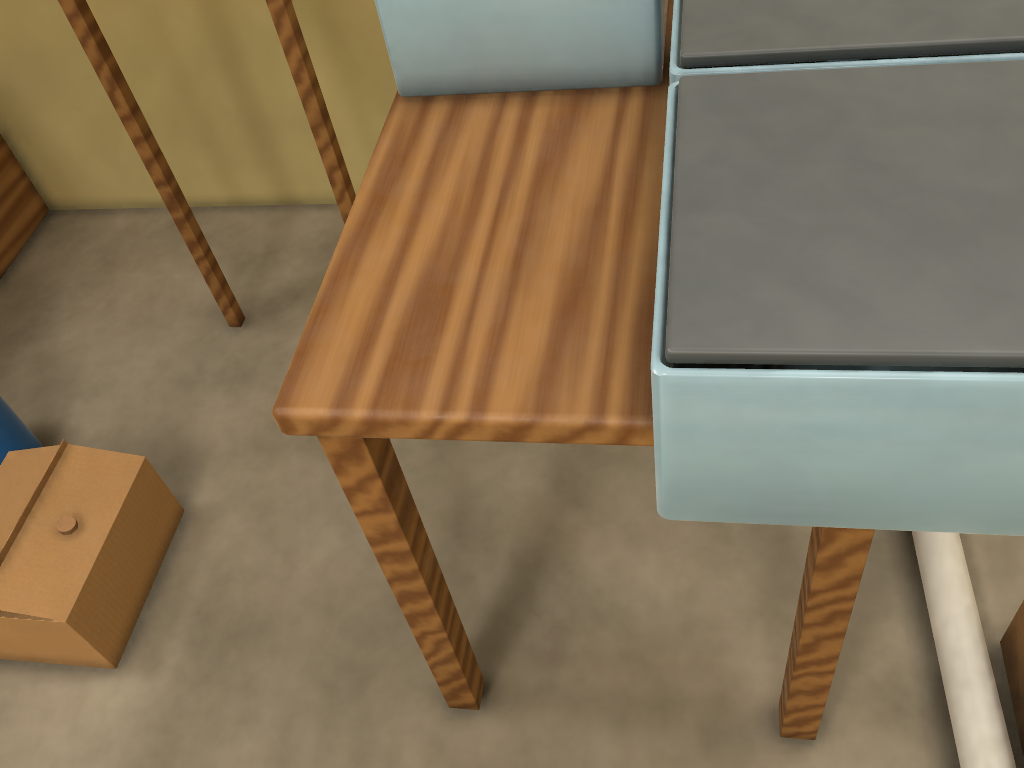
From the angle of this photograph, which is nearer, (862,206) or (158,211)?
(862,206)

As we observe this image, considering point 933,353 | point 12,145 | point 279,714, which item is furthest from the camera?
point 12,145

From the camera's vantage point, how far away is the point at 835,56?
817mm

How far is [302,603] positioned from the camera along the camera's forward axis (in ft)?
5.310

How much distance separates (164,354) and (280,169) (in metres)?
0.552

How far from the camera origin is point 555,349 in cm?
88.6

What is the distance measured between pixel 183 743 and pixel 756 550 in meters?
0.980

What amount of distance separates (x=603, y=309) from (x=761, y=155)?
0.236 meters

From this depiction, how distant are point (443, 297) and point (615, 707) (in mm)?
781

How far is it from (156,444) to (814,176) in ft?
5.135

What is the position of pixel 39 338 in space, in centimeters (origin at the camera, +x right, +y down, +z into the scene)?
(-110.4, -10.6, 218.0)

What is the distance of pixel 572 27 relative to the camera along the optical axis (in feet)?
3.623

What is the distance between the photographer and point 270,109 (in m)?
2.169

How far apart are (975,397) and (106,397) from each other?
185.1 centimetres

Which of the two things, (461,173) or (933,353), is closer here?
(933,353)

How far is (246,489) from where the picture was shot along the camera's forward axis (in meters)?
1.800

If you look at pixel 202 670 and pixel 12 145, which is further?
pixel 12 145

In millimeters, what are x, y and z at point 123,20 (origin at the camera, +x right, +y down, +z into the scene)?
(-851, -797, 2044)

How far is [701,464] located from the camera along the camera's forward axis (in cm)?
68.0

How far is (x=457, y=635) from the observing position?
4.289 feet

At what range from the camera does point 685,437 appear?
2.160ft

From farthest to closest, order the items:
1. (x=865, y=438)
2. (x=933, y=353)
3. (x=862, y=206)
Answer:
(x=862, y=206)
(x=865, y=438)
(x=933, y=353)

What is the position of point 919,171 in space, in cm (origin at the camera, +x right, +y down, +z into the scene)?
(30.1, -15.7, 69.0)
